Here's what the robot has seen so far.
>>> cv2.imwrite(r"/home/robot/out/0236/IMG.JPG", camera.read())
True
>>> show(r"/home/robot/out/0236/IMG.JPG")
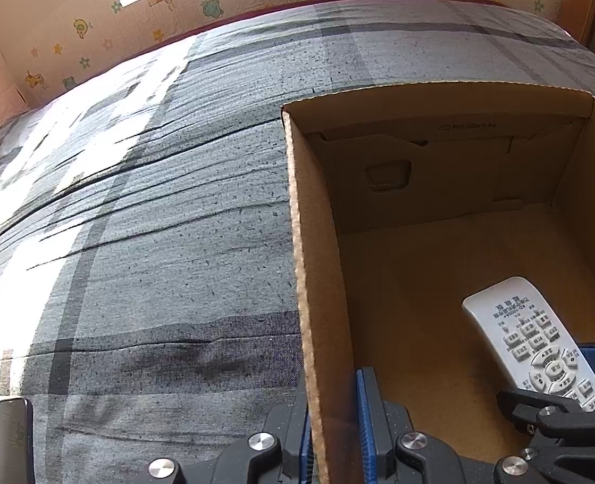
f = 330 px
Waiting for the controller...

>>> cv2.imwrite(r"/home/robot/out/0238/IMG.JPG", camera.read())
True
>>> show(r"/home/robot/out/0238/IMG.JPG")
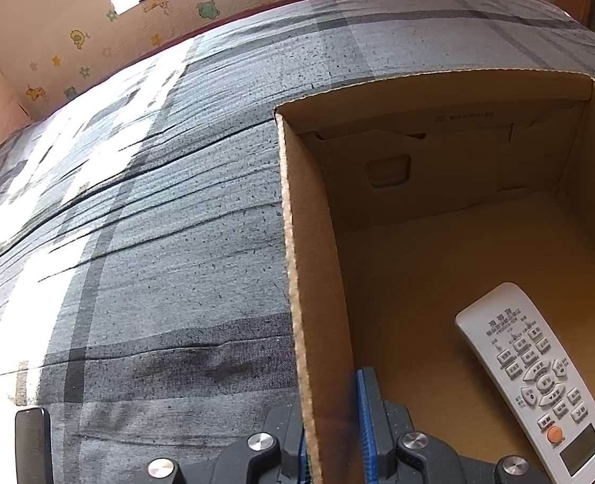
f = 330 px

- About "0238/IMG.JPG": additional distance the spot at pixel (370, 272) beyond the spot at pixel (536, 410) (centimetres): 9.9
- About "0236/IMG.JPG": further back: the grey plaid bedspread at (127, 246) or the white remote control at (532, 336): grey plaid bedspread
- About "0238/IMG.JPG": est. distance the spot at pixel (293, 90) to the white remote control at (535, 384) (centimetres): 40.6
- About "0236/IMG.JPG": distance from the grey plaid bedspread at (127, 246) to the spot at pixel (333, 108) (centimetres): 23.8
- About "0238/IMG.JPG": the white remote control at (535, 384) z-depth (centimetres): 12.6
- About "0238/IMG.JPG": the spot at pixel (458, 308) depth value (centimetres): 18.4
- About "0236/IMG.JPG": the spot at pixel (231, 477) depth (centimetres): 6.0
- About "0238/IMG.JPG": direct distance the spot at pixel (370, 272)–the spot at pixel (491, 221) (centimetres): 10.1
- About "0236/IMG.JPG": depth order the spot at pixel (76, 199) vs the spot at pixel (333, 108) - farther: spot at pixel (76, 199)
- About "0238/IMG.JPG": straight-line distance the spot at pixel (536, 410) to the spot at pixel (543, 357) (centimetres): 3.0
